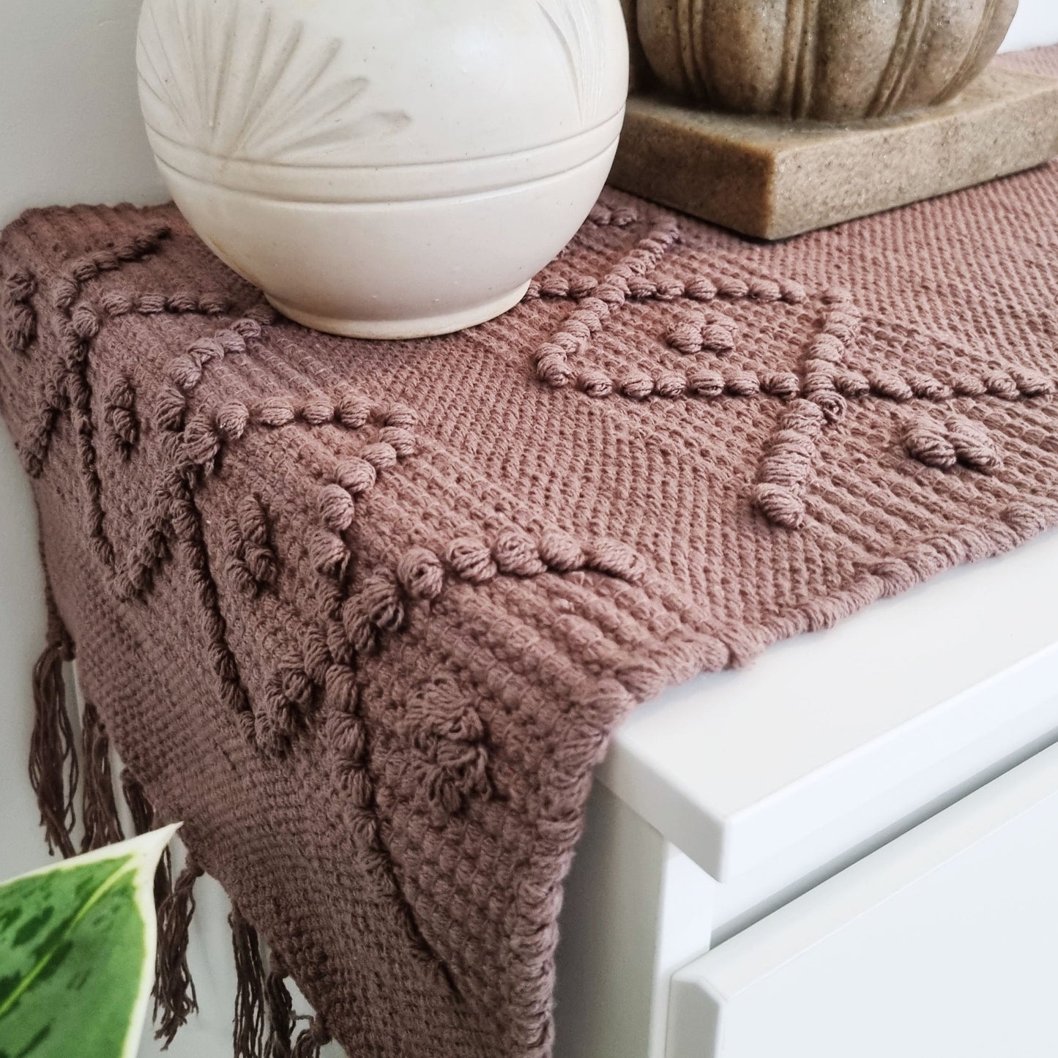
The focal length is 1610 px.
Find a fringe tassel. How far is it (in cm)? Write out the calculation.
Position in the image: (53, 742)
Endpoints: (49, 594), (53, 854)
Size in the image = √((53 - 49)² + (854 - 594)²) = 260 px
Real size ≈ 10.0 cm
Depth = focal length × real size / size in the image = 1610 × 10.0 / 260 = 61.9 cm
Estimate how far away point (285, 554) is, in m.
0.407
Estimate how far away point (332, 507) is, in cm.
39.2
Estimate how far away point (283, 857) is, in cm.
43.7
